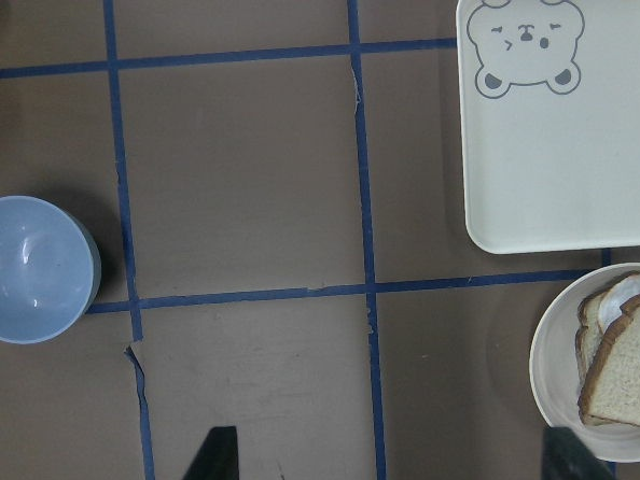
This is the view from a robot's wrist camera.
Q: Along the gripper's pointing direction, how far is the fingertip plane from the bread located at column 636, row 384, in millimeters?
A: 312 millimeters
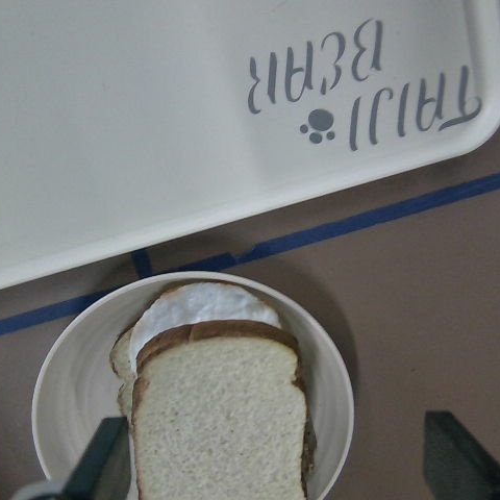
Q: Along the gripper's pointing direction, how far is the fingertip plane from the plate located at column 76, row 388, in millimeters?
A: 147 millimeters
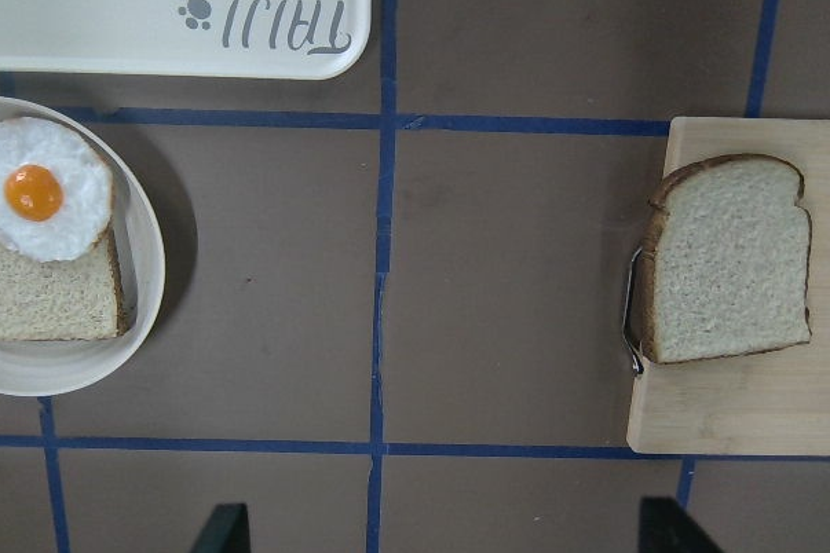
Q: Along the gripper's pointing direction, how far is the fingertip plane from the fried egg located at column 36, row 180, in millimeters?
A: 245 millimeters
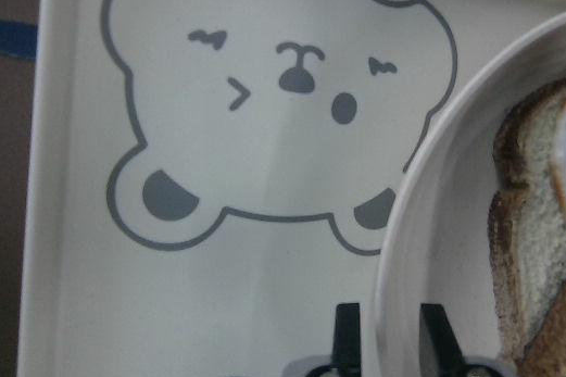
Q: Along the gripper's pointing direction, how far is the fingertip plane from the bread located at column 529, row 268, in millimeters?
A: 22 millimeters
